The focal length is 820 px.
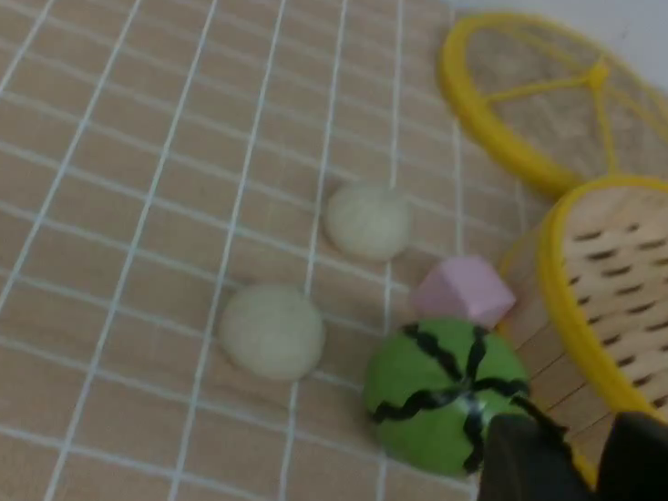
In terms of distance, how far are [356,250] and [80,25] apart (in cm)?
22.4

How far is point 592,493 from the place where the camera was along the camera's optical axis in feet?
0.32

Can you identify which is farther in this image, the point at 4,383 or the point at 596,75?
the point at 596,75

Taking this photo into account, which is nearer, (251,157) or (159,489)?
(159,489)

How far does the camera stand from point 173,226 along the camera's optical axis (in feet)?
1.42

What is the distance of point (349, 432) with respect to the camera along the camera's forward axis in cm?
39.8

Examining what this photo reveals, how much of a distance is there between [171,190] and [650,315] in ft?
0.96

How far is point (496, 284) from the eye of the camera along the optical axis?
0.46 meters

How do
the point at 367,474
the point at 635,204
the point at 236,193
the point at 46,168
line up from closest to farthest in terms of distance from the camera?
the point at 367,474 → the point at 46,168 → the point at 236,193 → the point at 635,204

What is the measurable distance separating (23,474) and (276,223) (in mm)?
204

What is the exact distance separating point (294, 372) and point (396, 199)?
127 millimetres

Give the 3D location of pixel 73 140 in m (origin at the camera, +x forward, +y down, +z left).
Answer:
(0.442, -0.060, 0.143)

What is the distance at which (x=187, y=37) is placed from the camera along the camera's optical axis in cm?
54.0

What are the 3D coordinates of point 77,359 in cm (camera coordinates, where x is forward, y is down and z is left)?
(35.9, 4.9, 11.5)

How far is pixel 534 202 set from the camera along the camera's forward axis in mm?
585

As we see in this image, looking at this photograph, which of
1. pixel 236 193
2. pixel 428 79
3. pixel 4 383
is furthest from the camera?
pixel 428 79

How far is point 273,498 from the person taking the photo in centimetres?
35.9

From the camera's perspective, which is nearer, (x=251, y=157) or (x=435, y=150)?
(x=251, y=157)

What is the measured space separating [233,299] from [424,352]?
97 millimetres

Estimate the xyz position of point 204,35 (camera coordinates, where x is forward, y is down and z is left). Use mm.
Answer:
(549, -144, 87)

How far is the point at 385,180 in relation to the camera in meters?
0.53

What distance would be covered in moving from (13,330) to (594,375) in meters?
0.28

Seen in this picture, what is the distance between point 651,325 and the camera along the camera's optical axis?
51.1cm
